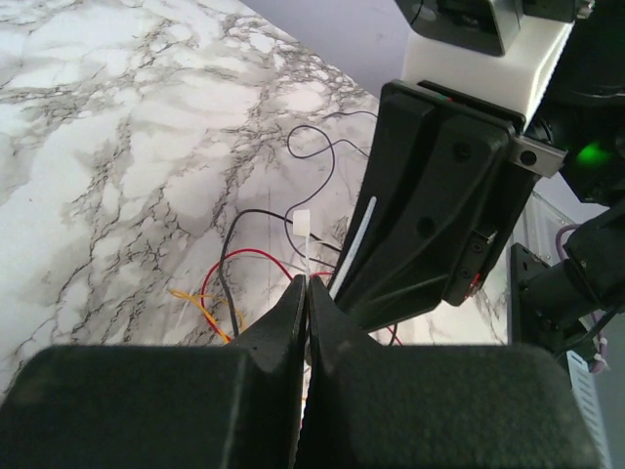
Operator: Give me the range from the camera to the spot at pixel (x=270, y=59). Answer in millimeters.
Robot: That's 529 mm.
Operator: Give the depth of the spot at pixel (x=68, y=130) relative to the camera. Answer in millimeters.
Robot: Roughly 305 mm from the viewpoint.
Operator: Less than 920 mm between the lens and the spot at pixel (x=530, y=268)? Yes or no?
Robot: Yes
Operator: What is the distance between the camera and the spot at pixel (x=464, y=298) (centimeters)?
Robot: 19.7 cm or so.
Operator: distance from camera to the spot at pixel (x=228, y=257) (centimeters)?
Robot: I'd say 30.3 cm.
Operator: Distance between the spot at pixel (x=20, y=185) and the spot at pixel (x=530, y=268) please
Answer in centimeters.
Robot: It comes to 54.3 cm.
